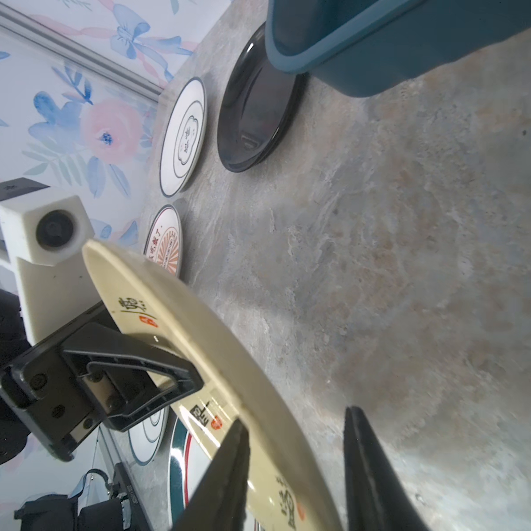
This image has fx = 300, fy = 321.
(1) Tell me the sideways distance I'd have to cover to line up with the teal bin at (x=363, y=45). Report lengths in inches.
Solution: right by 1.4 in
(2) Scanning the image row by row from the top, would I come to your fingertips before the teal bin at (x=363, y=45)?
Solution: no
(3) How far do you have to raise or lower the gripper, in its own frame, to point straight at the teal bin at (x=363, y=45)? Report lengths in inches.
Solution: up by 4.5 in
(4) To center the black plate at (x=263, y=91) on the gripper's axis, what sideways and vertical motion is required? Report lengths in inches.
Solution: left by 1.3 in; up by 4.0 in
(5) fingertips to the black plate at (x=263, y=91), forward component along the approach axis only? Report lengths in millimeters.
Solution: 318 mm
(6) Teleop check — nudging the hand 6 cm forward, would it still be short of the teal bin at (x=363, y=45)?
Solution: yes
